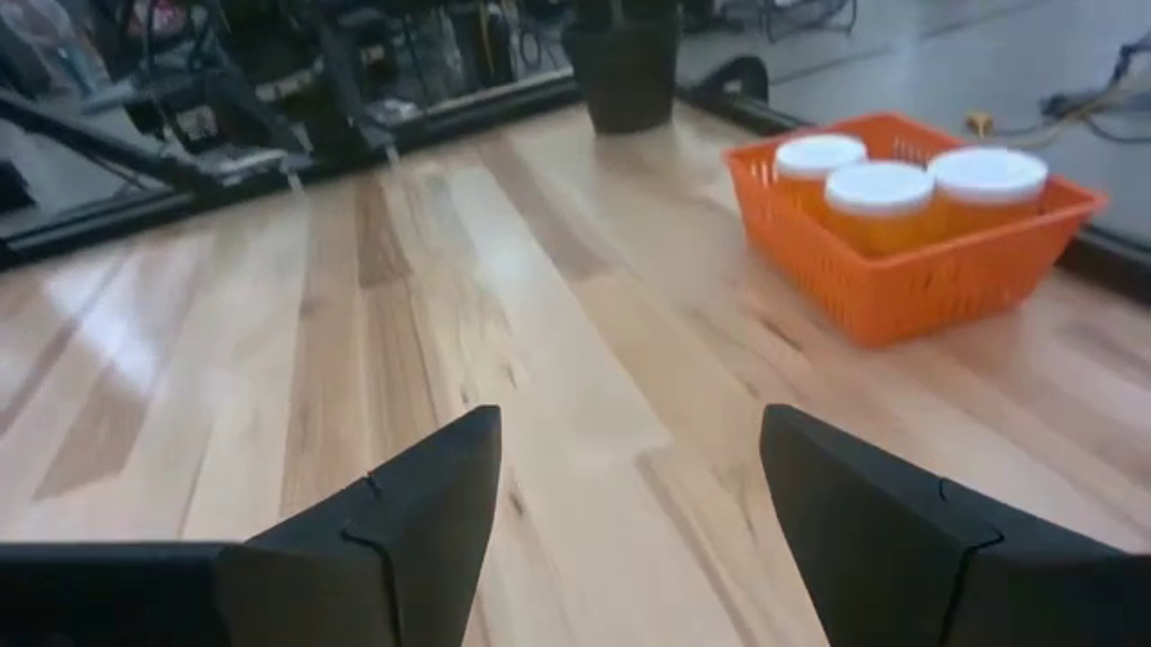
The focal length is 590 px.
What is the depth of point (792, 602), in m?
0.191
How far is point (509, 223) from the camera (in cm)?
46.2
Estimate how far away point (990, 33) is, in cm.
319.8
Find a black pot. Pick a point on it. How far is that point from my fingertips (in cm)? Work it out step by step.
Where the fingertips would meet: at (634, 427), depth ≈ 10.9 cm
Black pot: at (621, 56), depth ≈ 52.2 cm
Ahead = object depth - fingertip depth = 52.2 - 10.9 = 41.3 cm
Right of the fingertips ≈ 2.9 cm
Down from the fingertips ≈ -26.1 cm
Straight-line distance = √(ahead² + right² + down²) = √(41.3² + 2.9² + (-26.1)²) = 48.9 cm
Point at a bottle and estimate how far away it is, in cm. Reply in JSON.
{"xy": [876, 194], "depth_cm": 26.3}
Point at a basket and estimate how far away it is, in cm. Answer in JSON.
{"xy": [901, 295], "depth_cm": 25.1}
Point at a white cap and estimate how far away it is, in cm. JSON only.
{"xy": [993, 177], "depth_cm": 25.1}
